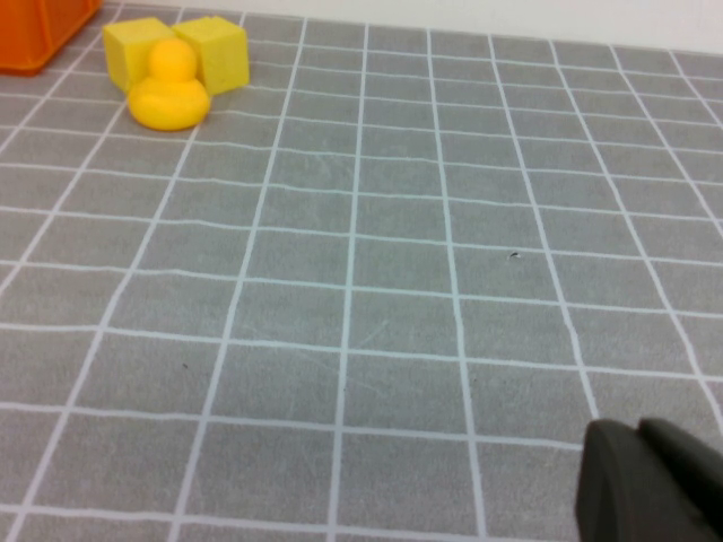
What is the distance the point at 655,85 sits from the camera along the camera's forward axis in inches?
21.16

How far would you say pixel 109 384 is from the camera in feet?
0.89

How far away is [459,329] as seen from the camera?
1.029 feet

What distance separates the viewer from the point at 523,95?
50.6 centimetres

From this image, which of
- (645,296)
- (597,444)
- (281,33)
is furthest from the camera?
(281,33)

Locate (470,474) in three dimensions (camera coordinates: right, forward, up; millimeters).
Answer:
(41, 256, -70)

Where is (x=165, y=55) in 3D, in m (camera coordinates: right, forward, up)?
(-0.115, 0.411, 0.137)

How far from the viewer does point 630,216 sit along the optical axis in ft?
1.30

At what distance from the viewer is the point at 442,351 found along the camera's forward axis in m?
0.30

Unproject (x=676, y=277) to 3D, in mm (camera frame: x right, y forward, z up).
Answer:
(163, 356, 4)

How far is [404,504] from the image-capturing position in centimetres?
24.4

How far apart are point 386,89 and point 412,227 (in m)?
0.17

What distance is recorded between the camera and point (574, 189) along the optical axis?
41.3 centimetres

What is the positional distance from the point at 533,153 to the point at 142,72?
253 mm

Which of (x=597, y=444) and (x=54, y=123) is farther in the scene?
(x=54, y=123)

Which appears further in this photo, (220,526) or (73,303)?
(73,303)

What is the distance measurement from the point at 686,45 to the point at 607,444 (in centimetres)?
59.7

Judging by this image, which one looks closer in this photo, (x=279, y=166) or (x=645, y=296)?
(x=645, y=296)

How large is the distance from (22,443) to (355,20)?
0.45m

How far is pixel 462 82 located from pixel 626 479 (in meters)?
0.46

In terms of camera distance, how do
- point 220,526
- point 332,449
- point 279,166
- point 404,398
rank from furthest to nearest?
point 279,166
point 404,398
point 332,449
point 220,526

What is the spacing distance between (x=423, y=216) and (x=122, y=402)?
18.9cm

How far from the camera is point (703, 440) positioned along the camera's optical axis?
0.909ft
